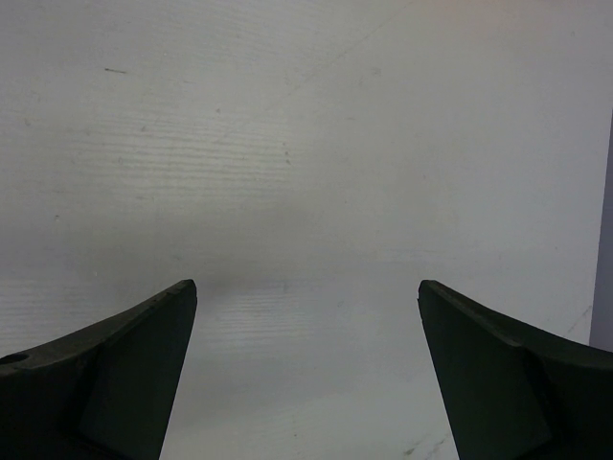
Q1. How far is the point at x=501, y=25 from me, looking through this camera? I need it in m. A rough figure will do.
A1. 0.27 m

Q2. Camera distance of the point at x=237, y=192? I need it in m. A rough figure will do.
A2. 0.21 m

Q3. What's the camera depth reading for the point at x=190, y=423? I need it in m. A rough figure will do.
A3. 0.21 m

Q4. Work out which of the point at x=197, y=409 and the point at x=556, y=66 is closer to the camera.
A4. the point at x=197, y=409

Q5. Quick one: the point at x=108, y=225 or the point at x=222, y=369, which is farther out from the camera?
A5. the point at x=222, y=369

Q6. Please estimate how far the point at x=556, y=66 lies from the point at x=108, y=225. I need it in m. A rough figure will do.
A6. 0.34 m

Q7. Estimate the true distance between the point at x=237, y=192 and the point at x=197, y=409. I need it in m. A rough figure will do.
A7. 0.12 m

